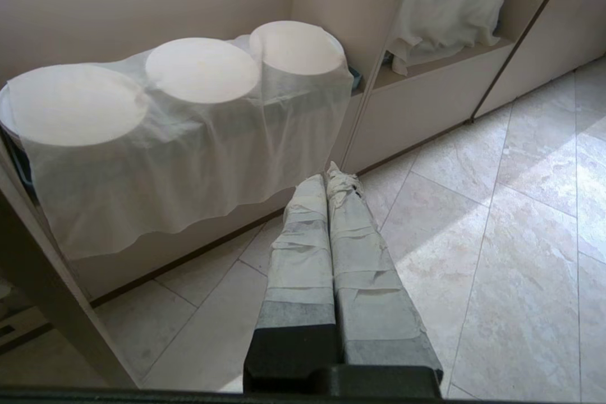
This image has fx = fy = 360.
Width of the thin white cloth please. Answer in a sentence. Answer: The thin white cloth has a width of 429 mm.
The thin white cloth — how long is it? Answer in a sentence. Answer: The longest measurement of the thin white cloth is around 746 mm.
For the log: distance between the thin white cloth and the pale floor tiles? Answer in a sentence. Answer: The thin white cloth and the pale floor tiles sit about 1374 mm from each other.
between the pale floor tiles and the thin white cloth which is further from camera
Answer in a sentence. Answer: Between the pale floor tiles and the thin white cloth, the one lying at greater depth is the pale floor tiles.
